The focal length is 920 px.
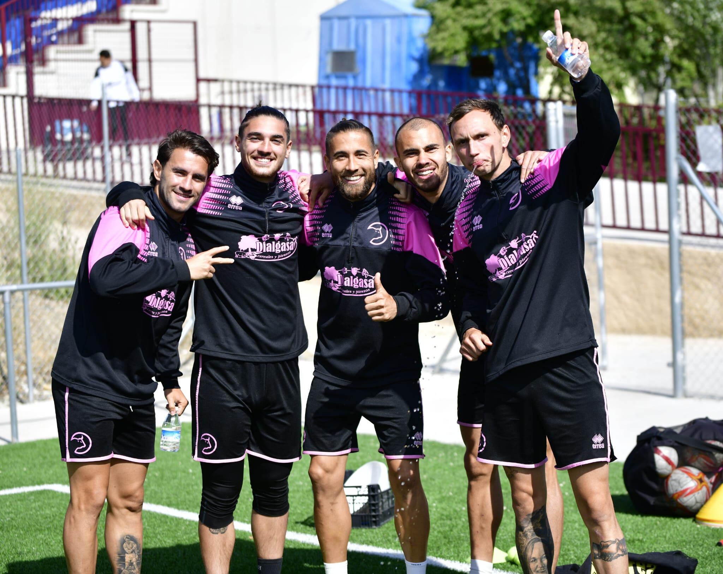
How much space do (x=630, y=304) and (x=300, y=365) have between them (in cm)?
433

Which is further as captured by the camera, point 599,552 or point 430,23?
point 430,23

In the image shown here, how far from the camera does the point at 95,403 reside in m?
4.11

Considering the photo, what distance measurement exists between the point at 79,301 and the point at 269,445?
113 centimetres

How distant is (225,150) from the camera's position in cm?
1419

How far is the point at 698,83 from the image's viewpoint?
21672mm

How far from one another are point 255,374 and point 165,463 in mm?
3229

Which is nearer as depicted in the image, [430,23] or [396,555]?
[396,555]

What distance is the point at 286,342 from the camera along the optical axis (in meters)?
4.45

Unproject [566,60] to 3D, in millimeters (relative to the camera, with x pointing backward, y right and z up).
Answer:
(-3545, 789, 874)

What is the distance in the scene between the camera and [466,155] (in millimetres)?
4074

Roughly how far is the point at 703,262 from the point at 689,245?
83 centimetres

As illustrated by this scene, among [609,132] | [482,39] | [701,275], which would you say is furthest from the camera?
[482,39]

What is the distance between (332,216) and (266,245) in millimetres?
360

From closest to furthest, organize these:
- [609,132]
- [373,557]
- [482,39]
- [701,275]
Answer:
[609,132] → [373,557] → [701,275] → [482,39]

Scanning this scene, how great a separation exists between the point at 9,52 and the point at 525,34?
1135 cm

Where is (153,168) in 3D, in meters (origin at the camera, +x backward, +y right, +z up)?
(-4.50, -1.02, 0.58)

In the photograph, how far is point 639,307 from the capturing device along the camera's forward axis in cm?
1161

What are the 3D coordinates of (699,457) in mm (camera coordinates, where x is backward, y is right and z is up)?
(-5828, 2146, -1080)

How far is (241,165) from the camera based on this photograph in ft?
14.9

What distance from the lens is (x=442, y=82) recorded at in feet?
72.1

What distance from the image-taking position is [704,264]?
35.6ft

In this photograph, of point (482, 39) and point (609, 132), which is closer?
point (609, 132)
